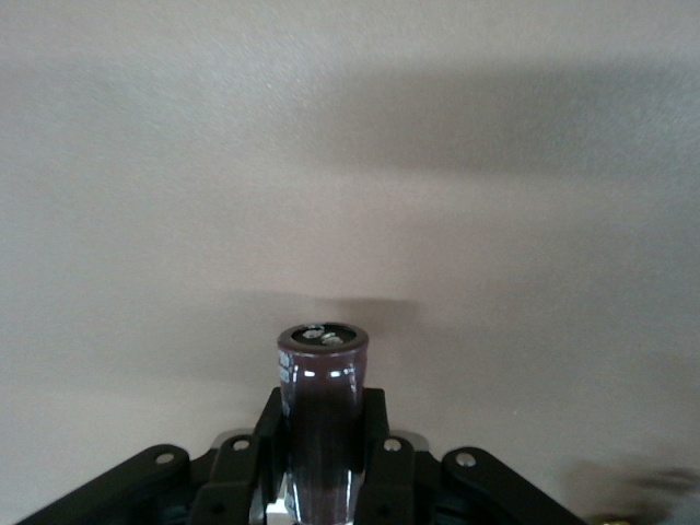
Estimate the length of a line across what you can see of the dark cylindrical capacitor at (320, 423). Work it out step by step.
Physical size ≈ 2.3 cm
Edge pixels: (286, 423), (360, 423)
Apparent size = 360 − 286 = 74 px
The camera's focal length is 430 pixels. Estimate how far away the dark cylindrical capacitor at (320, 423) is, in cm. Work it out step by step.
Distance = focal length × physical size ÷ apparent size = 430 × 2.3 ÷ 74 = 13.4 cm
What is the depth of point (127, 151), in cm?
16.2
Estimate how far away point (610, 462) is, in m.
0.18
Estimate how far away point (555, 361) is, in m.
0.17
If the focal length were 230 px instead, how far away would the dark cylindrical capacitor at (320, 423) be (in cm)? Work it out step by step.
Distance = focal length × physical size ÷ apparent size = 230 × 2.3 ÷ 74 = 7.1 cm
